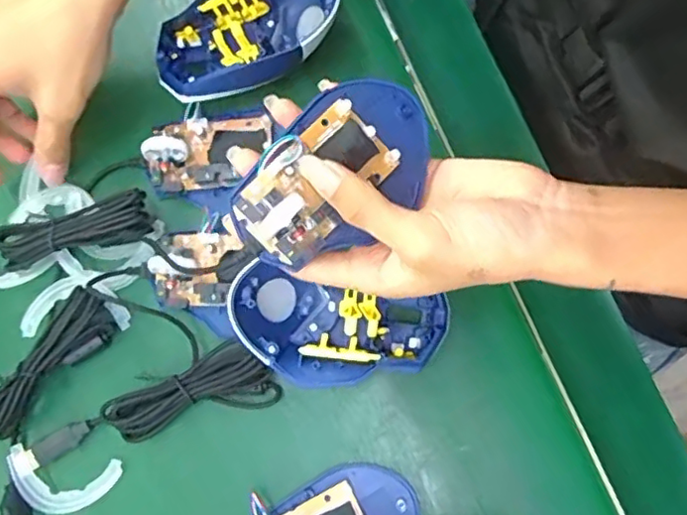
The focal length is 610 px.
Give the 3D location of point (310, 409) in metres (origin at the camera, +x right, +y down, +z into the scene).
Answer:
(-0.019, 0.091, 0.364)

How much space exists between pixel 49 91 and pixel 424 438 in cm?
28.6

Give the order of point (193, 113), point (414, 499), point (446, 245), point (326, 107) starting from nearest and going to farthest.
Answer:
point (446, 245), point (326, 107), point (414, 499), point (193, 113)

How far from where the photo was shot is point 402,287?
0.29 metres

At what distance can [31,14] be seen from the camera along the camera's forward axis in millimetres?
330

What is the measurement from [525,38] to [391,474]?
0.30 m

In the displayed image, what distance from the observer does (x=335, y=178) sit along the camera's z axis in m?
0.28

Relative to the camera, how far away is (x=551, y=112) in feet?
1.32

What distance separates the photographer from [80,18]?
33.1 centimetres

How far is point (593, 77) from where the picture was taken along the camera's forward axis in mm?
367

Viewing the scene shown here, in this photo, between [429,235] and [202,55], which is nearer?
[429,235]

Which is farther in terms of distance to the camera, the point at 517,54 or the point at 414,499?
the point at 517,54

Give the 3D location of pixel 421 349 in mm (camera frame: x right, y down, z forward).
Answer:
(45, 53, 349)

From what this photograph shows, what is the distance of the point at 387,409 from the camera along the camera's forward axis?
0.36m

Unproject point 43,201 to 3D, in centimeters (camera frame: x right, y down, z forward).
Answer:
(-19.3, -3.6, 40.1)

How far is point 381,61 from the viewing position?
0.41 metres

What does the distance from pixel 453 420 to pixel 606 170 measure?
189mm

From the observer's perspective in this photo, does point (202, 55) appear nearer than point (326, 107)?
No

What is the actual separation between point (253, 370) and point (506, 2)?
1.006 feet

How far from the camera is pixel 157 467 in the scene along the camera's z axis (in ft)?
1.20

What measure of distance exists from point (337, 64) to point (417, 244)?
19.5 centimetres

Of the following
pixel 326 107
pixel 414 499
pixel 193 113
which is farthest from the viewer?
pixel 193 113

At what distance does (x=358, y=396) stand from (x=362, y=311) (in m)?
0.05
